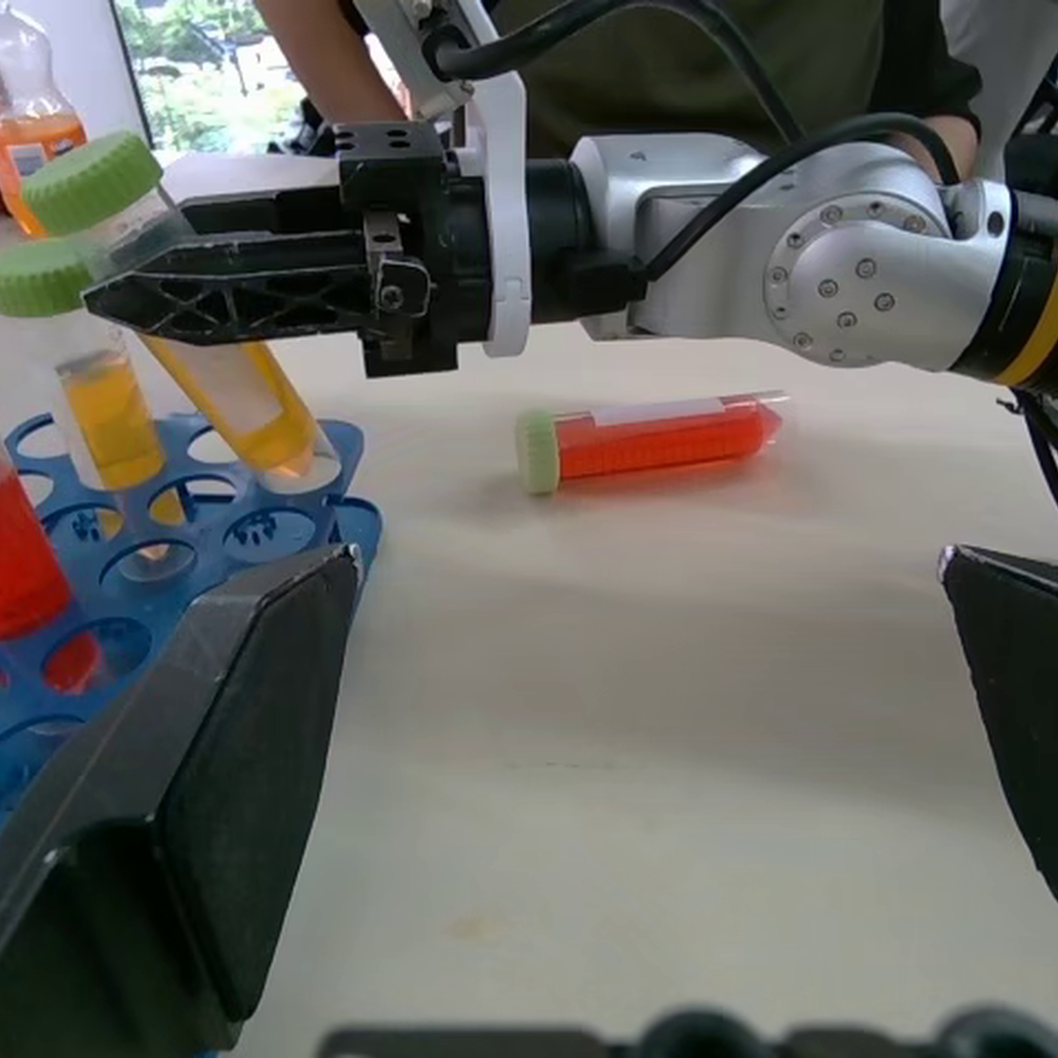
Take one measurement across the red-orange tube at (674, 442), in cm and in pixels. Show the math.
Physical size ≈ 11.2 cm
Edge pixels: (518, 455), (775, 434)
Apparent size = sqrt((775 - 518)^2 + (455 - 434)^2) = 258 px
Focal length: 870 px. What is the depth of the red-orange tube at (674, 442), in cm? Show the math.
Distance = focal length * physical size / apparent size = 870 * 11.2 / 258 = 37.8 cm
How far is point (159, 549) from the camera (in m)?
0.28
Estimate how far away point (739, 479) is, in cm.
38.8
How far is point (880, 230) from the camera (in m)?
0.25
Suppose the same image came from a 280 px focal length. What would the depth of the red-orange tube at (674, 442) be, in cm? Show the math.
Distance = focal length * physical size / apparent size = 280 * 11.2 / 258 = 12.2 cm
